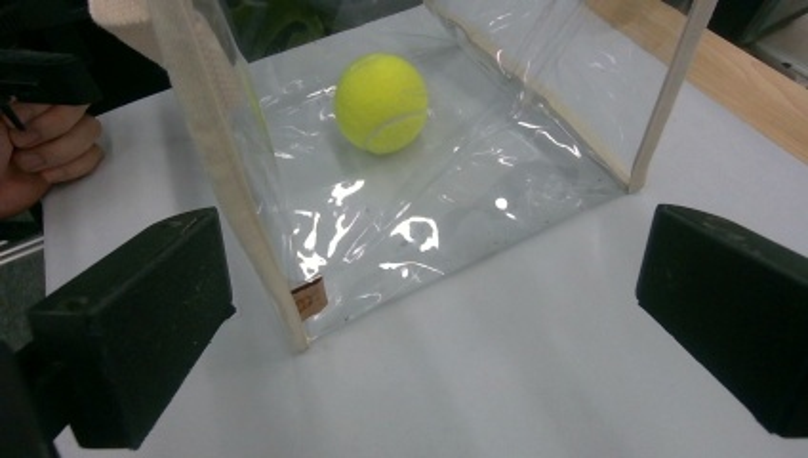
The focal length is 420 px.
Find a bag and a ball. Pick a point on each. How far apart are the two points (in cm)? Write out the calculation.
Bag: at (429, 220), depth ≈ 28.1 cm
Ball: at (382, 104), depth ≈ 26.9 cm
Offset across the image ≈ 8.2 cm
Depth offset = 28.1 − 26.9 = 1.2 cm
Straight-line distance = √(offset across the image² + depth offset²) = √(8.2² + 1.2²) = 8.3 cm
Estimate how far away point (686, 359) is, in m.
0.225
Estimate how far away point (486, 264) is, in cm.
26.2
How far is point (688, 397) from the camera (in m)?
0.215
